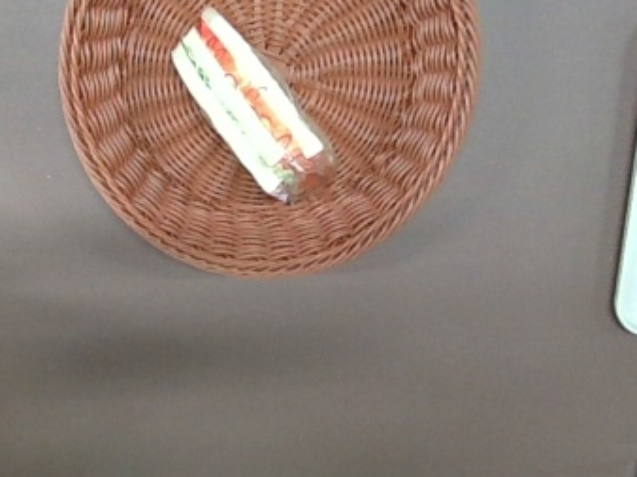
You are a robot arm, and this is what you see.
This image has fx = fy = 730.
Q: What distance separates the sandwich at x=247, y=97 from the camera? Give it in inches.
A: 19.1
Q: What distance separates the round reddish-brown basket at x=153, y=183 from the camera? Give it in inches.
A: 22.6
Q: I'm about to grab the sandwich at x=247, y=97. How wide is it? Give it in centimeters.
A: 5.3
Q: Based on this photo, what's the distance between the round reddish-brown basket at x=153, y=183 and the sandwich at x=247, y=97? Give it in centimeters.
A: 12.0
